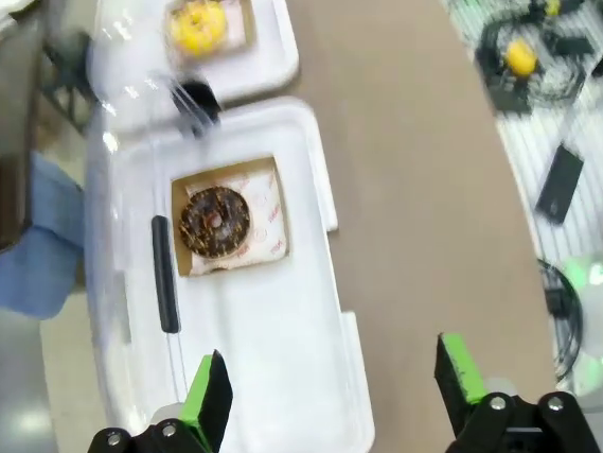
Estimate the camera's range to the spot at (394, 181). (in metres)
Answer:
0.48 metres.
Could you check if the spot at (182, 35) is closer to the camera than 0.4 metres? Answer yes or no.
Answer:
No.
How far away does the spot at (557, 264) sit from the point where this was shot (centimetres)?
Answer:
55 centimetres.
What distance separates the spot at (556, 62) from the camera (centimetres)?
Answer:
63 centimetres.
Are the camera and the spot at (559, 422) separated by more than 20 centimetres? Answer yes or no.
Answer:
No.
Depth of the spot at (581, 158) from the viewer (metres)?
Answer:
0.57 metres.
